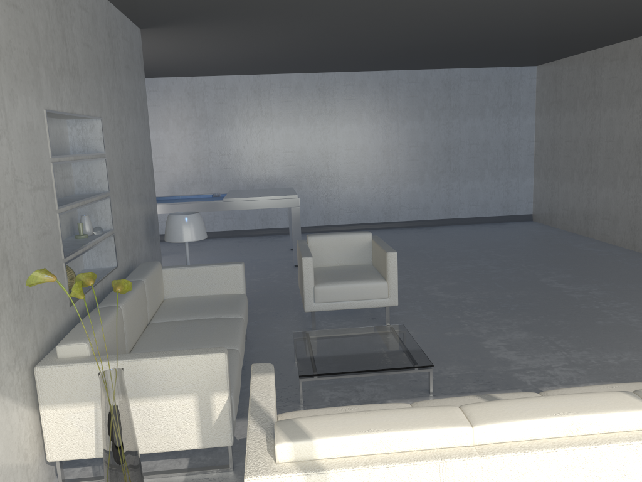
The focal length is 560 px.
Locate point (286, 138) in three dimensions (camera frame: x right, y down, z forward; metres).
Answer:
(-0.55, -1.61, 8.71)

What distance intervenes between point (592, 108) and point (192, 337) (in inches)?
256

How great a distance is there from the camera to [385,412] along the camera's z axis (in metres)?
1.68

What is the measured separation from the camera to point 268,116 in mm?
8631

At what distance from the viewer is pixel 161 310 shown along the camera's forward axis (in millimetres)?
3782

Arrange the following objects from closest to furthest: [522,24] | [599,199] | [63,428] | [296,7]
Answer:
1. [63,428]
2. [296,7]
3. [522,24]
4. [599,199]

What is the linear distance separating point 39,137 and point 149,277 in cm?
130

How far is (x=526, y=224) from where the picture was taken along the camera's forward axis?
29.6 ft

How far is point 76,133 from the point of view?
11.7ft

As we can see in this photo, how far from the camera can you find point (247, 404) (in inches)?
126

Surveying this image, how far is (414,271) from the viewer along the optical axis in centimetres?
618

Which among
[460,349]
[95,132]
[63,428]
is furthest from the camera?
[460,349]

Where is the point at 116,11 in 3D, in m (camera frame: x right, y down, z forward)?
(-1.51, -1.70, 4.11)

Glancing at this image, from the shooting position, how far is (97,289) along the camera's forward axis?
3.31m

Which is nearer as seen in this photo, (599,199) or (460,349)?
(460,349)

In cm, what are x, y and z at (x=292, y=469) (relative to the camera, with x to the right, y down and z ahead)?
(-8, 63, 152)

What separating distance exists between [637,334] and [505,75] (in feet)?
19.4

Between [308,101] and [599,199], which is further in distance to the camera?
[308,101]

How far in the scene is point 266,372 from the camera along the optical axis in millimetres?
2170

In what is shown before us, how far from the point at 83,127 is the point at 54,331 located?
4.97 feet

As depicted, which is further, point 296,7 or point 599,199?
point 599,199

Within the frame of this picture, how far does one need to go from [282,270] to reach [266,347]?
97.1 inches

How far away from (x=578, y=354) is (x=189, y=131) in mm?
6595
